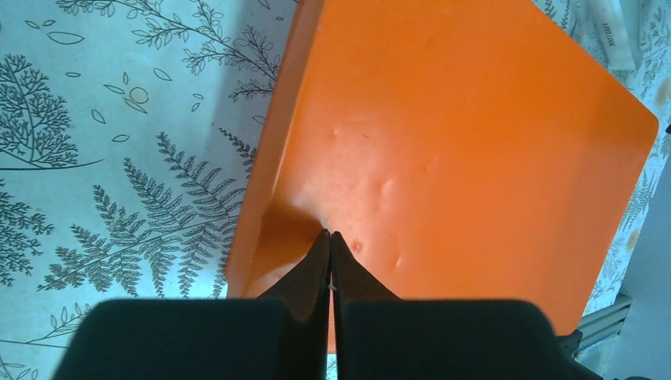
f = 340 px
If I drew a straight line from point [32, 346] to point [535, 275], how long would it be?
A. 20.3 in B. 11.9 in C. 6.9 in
B.

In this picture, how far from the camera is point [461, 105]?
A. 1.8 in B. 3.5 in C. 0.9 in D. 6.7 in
D.

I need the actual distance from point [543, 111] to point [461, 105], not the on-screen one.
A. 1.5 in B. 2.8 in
B.

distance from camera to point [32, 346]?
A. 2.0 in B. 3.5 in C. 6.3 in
C.

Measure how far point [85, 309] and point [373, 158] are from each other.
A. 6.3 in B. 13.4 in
A.

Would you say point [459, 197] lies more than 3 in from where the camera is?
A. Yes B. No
A.

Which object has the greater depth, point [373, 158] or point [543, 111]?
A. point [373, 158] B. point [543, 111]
B.

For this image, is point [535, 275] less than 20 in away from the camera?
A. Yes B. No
A.

